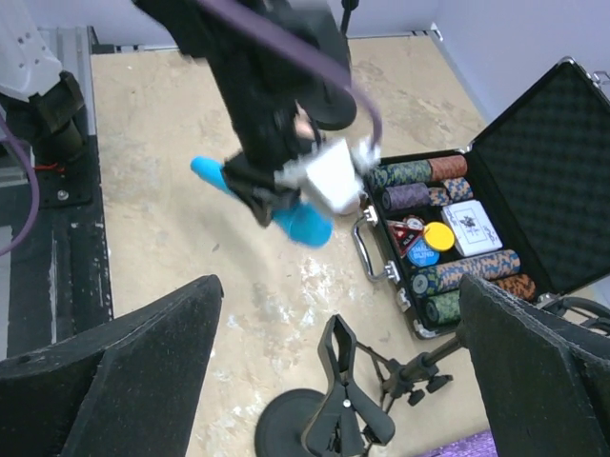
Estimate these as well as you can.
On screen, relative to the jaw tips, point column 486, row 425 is lower.
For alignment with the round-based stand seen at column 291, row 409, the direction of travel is left.
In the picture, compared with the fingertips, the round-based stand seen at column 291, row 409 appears lower.
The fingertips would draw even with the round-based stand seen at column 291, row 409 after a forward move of 4.1 inches.
